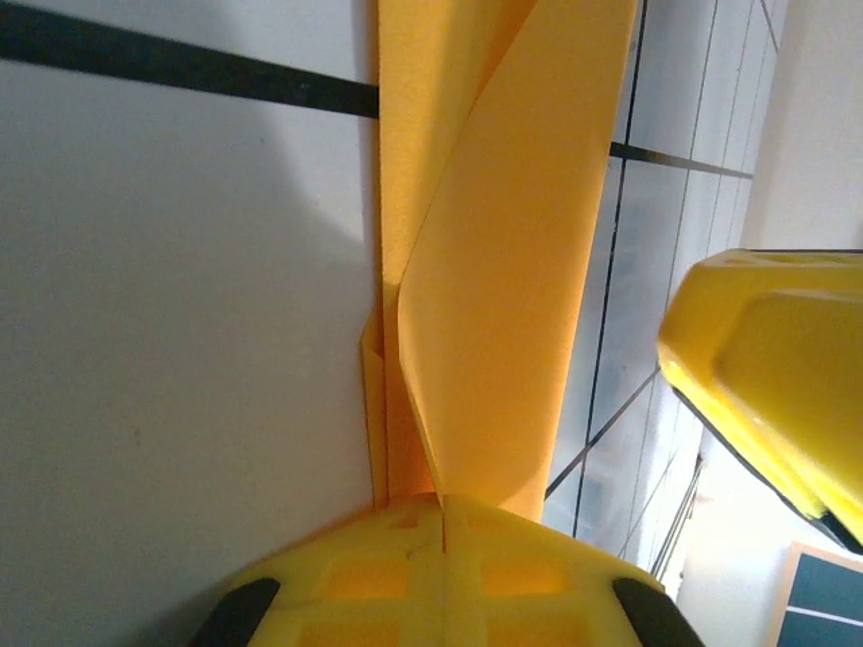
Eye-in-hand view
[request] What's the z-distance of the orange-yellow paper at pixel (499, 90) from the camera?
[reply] roughly 8.9 cm
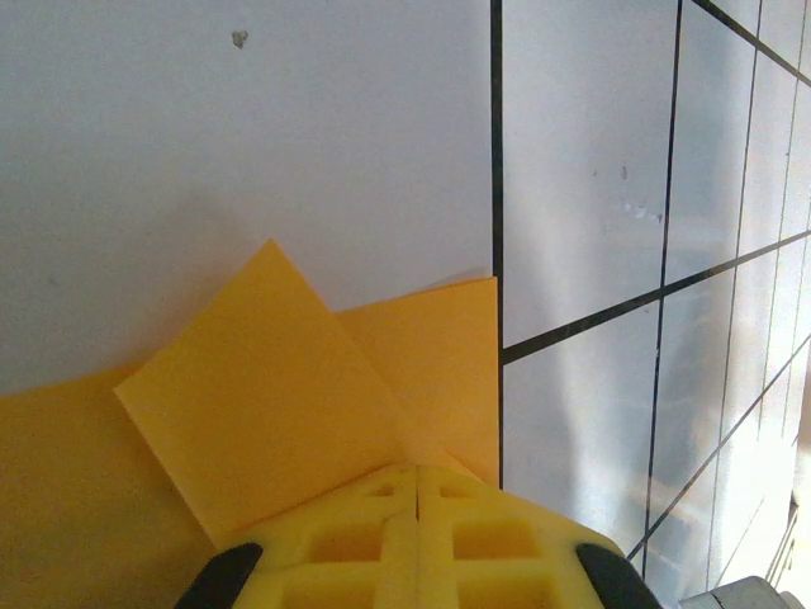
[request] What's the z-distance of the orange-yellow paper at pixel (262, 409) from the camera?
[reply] roughly 7.1 cm
